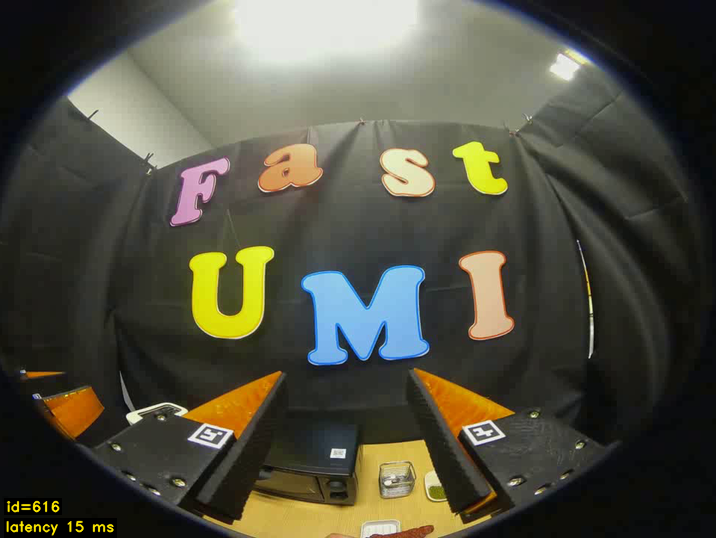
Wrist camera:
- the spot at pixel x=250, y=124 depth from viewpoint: 153 centimetres.
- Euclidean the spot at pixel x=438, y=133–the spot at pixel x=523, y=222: 51 centimetres.
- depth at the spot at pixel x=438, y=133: 78 centimetres.
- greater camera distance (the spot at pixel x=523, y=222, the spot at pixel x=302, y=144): The spot at pixel x=302, y=144.
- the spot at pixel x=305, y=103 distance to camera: 139 centimetres.
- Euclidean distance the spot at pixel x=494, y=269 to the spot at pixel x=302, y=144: 83 centimetres.
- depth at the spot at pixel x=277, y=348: 63 centimetres.
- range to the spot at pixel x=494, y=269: 65 centimetres.
